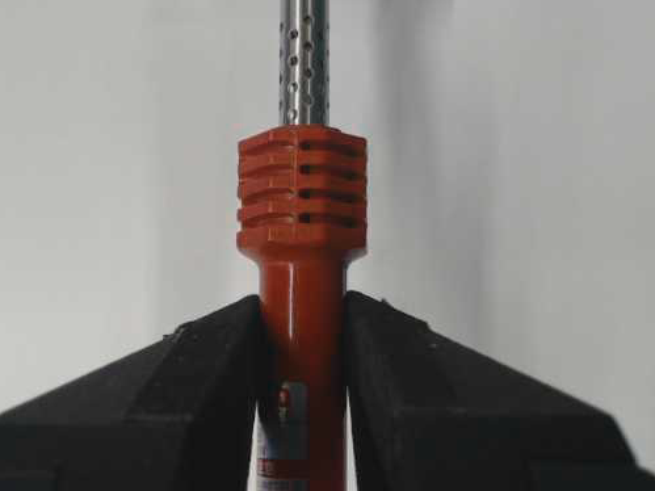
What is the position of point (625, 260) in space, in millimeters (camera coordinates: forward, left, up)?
(227, -79, -4)

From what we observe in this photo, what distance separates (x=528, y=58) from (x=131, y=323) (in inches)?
4.77

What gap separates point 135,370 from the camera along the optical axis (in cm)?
10.2

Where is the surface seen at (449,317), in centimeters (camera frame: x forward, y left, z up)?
(22.4, -3.2, -1.9)

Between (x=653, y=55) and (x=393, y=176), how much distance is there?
0.07 m

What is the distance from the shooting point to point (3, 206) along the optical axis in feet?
0.69

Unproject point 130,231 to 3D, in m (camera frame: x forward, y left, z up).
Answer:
(0.212, 0.049, 0.003)

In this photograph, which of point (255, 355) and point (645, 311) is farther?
point (645, 311)

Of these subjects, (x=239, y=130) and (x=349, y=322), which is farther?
(x=239, y=130)

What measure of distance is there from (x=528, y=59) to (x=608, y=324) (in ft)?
0.24

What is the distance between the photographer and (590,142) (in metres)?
0.22

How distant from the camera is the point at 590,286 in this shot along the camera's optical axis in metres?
0.23

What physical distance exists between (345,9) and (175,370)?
0.14 m

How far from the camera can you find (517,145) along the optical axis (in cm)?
22.2

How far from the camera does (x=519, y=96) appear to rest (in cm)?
22.1

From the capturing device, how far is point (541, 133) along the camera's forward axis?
222 mm

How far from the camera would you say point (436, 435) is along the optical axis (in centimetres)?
7.9

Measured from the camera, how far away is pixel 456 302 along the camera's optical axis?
8.79 inches

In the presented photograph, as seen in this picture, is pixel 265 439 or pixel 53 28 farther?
pixel 53 28

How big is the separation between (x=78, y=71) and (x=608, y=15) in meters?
0.13

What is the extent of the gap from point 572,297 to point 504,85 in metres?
0.06
